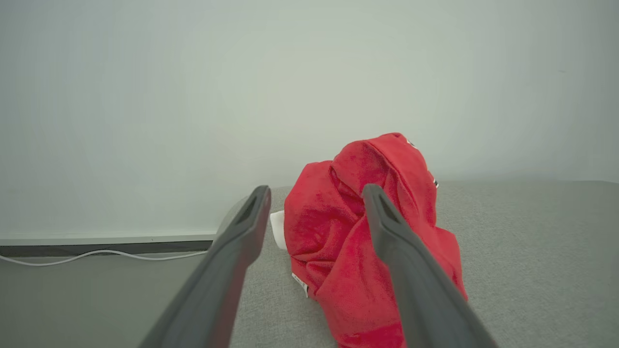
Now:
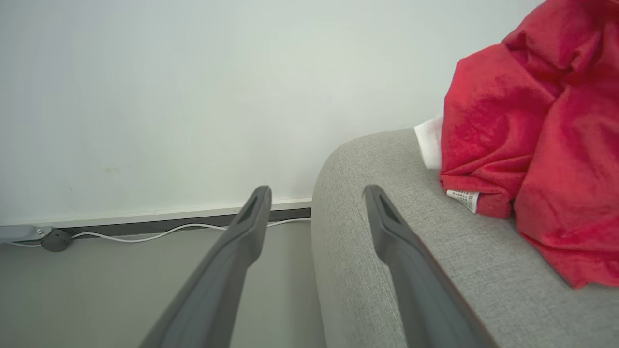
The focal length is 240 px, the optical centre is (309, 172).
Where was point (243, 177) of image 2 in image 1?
[161, 207]
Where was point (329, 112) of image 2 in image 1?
[249, 154]
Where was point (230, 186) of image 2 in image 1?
[148, 215]
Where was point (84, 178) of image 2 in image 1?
out of view
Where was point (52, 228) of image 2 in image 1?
out of view
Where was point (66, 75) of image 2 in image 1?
out of view
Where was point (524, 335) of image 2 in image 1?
out of view
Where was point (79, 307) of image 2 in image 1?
out of view
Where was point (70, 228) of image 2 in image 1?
out of view
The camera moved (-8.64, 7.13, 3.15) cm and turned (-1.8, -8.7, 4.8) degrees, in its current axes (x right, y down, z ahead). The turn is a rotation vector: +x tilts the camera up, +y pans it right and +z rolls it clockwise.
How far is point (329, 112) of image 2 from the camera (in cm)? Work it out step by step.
Same point in image 1: (249, 154)
Lens distortion: small
With the camera's turn undone = (249, 154) rotated by (1.8, 8.7, -4.8) degrees = (285, 150)
Disparity in x = 285 - 329 = -44 px
Pixels from centre = 285 - 309 = -24 px
Depth = (focal length * move right - pixels from centre * move ahead) / disparity = (240 * (-8.64) - (-24) * 3.15) / (-44) = (-2073.6 - (-75.6)) / (-44) = -1998 / (-44) = 45.4 cm
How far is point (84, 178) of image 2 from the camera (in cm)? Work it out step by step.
Same point in image 1: out of view, so can't triangulate
Depth ≈ 48.1 cm
